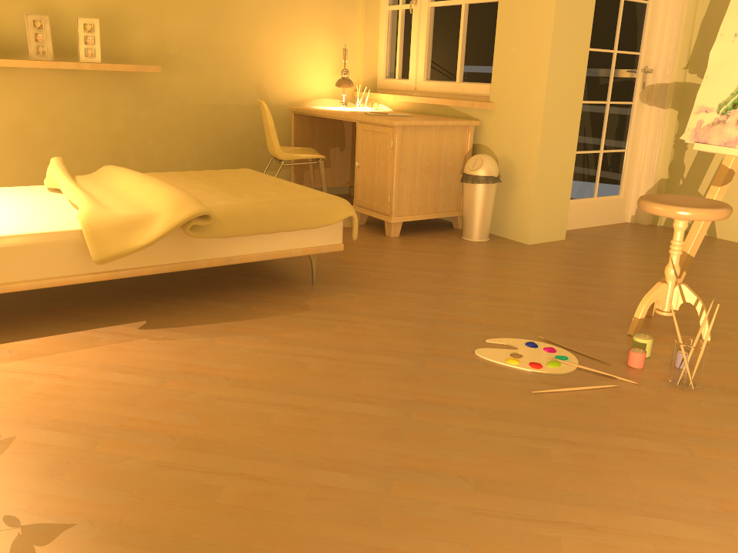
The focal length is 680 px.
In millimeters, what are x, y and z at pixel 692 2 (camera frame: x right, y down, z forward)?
(2179, -1847, 4604)

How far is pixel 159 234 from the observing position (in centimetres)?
260

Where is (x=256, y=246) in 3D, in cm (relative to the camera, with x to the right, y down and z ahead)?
(-49, -13, 299)

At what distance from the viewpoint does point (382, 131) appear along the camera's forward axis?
4221 millimetres

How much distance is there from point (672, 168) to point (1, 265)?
4.34 metres

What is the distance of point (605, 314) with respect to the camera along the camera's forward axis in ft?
9.98

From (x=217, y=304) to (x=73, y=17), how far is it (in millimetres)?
2525

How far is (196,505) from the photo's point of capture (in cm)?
159

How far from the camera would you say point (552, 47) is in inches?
155

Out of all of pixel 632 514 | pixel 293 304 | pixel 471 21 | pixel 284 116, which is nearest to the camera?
pixel 632 514

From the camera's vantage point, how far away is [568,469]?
5.93ft

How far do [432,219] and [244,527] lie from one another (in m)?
3.59

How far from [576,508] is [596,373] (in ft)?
2.82

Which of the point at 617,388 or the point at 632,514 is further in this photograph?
the point at 617,388

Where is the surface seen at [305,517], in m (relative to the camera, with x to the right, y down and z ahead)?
(-0.15, 0.55, 1.57)

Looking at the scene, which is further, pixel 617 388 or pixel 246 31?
pixel 246 31

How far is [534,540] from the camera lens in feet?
5.00

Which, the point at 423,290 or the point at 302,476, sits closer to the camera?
the point at 302,476

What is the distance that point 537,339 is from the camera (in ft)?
8.89

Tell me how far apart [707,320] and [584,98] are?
87.1 inches

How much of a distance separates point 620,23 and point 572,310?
2428 mm

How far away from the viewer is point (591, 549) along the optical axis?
59.1 inches

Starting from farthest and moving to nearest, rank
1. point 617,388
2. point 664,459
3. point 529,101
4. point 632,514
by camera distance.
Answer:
point 529,101 → point 617,388 → point 664,459 → point 632,514
